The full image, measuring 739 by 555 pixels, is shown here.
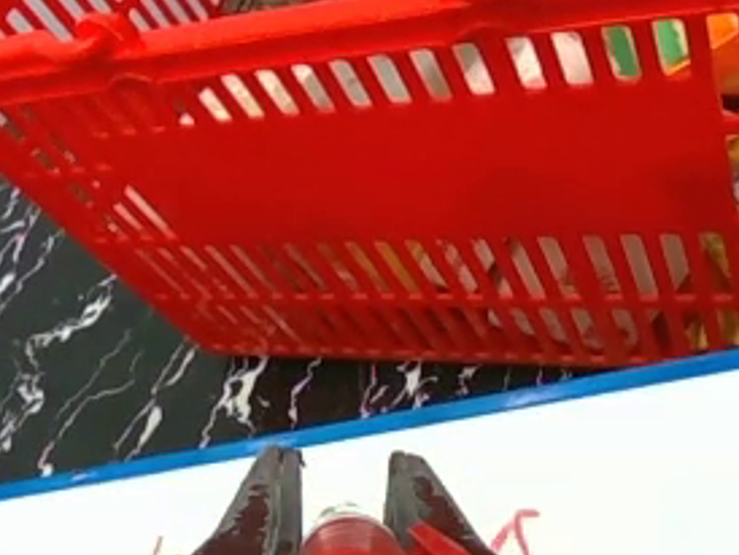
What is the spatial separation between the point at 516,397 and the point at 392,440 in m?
0.04

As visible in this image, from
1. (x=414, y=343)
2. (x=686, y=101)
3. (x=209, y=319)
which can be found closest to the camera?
(x=686, y=101)

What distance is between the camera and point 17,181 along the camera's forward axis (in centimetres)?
49.6

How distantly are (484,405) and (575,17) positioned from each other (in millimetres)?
115

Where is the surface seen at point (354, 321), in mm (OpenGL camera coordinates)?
(-7, -22, -516)

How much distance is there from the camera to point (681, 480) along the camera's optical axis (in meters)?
0.29

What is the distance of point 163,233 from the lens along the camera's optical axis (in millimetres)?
499

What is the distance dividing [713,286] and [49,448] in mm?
398

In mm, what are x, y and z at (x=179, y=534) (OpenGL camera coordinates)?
(-64, -86, -349)

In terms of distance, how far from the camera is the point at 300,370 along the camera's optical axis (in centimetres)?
57.9

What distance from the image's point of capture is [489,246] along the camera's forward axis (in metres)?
0.43

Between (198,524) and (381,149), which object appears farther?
(381,149)

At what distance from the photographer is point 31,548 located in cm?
36.9

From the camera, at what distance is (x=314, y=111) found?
38.8cm

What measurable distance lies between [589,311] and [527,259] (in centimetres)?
3.7

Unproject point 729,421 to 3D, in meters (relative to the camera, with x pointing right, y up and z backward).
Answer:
(0.099, -0.040, -0.289)

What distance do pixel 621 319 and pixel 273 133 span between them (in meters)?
0.17

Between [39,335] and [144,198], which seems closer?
[144,198]

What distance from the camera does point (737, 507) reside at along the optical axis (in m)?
0.29

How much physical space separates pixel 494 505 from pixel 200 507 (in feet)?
0.33

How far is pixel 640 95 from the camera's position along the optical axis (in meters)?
0.34

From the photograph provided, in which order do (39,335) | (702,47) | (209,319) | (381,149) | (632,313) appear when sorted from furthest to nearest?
(39,335) → (209,319) → (632,313) → (381,149) → (702,47)

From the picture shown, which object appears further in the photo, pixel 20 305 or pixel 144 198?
pixel 20 305
